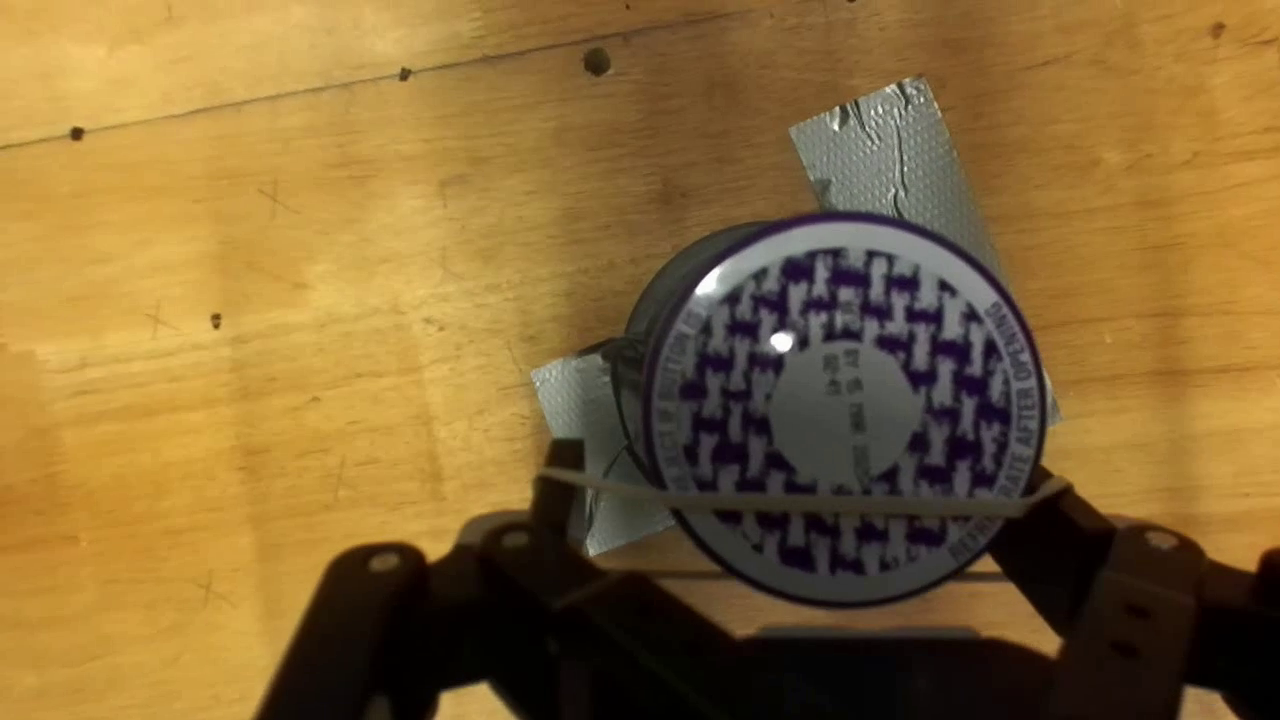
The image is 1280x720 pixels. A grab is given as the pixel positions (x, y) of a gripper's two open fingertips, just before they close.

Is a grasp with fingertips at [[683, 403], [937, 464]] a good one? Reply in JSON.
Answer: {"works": false, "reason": "finger_hits_object"}

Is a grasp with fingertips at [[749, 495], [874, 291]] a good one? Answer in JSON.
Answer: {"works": false, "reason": "too_narrow"}

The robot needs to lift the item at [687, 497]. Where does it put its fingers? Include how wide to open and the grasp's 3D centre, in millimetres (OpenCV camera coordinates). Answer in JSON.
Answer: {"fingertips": [[702, 582], [923, 198]], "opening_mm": 89, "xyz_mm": [34, 6, 149]}

